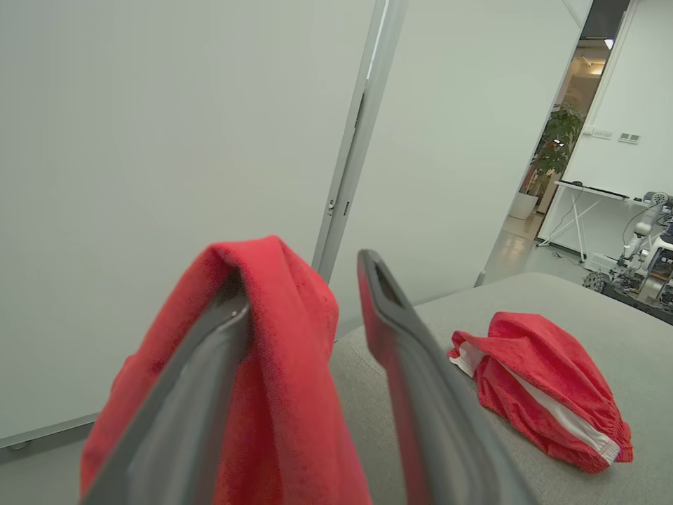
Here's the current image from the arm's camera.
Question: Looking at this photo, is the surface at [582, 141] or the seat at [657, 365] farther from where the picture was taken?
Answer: It would be the surface at [582, 141].

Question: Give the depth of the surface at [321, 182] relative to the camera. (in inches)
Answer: Roughly 28.6 inches from the viewpoint.

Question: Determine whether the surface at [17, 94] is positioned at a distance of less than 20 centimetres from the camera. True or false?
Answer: False

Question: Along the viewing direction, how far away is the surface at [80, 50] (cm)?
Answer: The depth is 36.2 centimetres.

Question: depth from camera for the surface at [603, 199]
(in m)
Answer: The camera is 3.402 metres from the surface at [603, 199].

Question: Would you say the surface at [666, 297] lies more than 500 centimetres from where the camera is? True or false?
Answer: False

